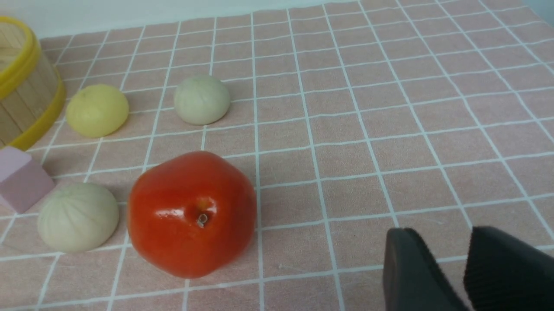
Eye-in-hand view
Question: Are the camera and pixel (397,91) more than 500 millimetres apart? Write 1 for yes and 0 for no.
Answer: 0

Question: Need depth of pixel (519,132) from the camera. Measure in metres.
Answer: About 0.329 metres.

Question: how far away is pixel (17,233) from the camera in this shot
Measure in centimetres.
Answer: About 29.9 centimetres.

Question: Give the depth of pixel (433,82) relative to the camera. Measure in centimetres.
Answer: About 38.8 centimetres.

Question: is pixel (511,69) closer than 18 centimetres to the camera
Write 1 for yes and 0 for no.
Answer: 0

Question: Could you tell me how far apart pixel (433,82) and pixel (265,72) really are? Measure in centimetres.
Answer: About 17.3 centimetres.

